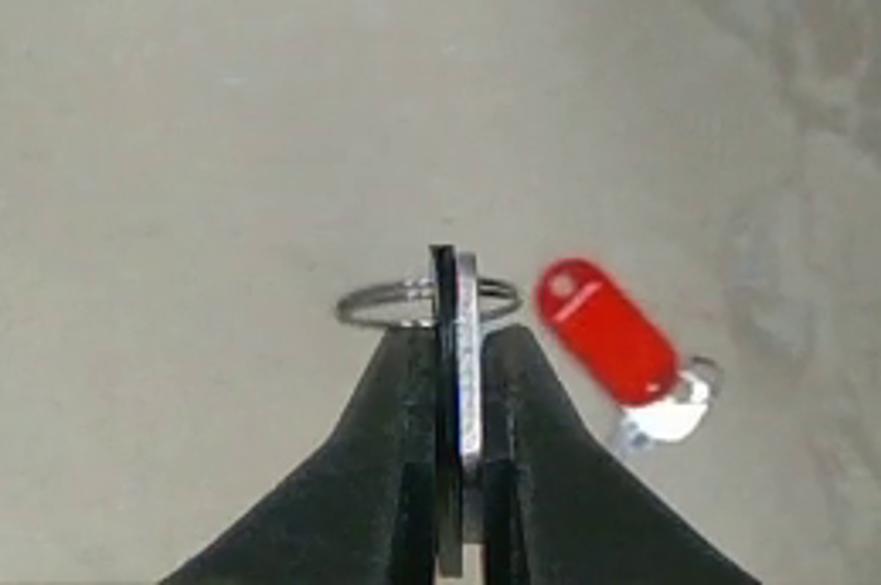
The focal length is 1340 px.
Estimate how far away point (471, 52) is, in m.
0.364
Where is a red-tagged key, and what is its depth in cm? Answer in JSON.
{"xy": [603, 328], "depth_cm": 37.1}
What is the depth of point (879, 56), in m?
0.388
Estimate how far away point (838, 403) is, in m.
0.389
